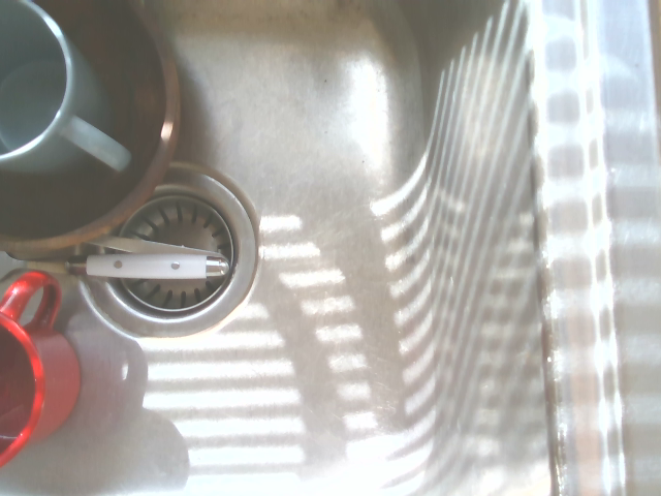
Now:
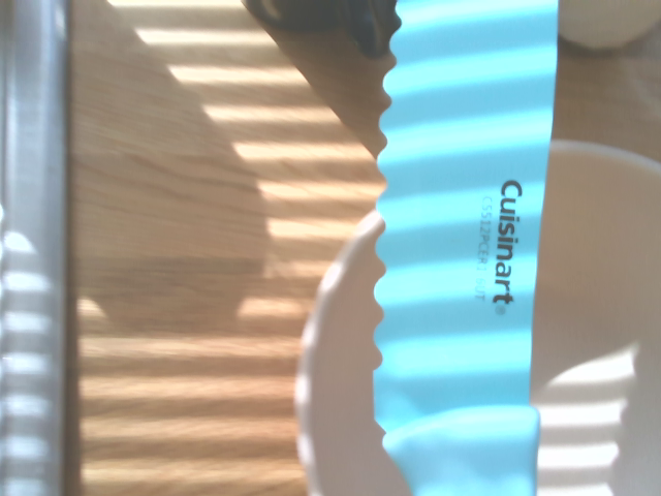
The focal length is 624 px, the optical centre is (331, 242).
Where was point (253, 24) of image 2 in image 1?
out of view
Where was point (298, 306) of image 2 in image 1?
out of view
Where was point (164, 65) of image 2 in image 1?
out of view
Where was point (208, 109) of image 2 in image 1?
out of view
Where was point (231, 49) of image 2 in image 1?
out of view
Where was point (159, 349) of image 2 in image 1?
out of view
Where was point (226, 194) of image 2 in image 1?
out of view
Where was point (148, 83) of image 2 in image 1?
out of view
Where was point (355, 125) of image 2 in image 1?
out of view
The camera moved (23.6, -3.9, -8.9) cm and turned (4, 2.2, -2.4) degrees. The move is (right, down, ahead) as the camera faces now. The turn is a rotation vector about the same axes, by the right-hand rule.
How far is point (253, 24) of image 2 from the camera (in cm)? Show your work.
In image 1: out of view, so can't triangulate
Estimated depth ≈ 33.0 cm
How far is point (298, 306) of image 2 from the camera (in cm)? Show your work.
In image 1: out of view, so can't triangulate
Estimated depth ≈ 31.9 cm
